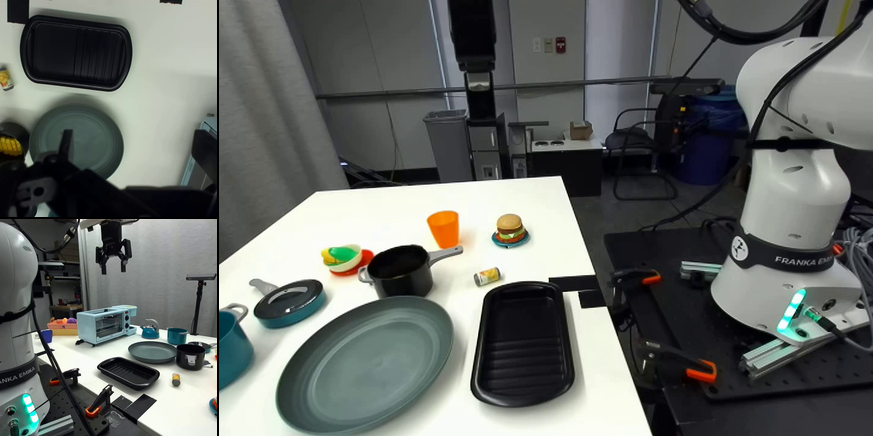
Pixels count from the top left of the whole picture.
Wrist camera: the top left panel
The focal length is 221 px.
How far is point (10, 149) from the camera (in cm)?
55.1
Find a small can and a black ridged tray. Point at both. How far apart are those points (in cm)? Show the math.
Small can: at (4, 79), depth: about 53.1 cm
Black ridged tray: at (76, 54), depth: about 52.8 cm
Difference in the image plane: about 18.3 cm
Depth difference = 53.1 - 52.8 = 0.3 cm
Straight-line distance = sqrt(difference in the image plane^2 + depth difference^2) = sqrt(18.3^2 + 0.3^2) = 18.3 cm
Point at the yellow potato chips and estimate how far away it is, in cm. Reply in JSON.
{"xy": [9, 145], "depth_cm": 54.5}
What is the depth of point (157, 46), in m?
0.522
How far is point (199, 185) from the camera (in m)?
0.552
